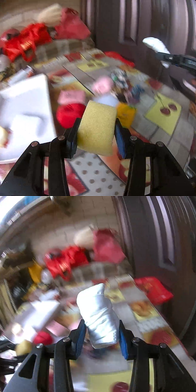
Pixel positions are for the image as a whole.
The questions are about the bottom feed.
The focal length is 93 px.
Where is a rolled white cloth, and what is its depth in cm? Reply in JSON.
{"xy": [100, 316], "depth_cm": 10.6}
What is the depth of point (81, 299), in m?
0.12
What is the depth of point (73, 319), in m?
0.38
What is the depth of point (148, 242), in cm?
63.2
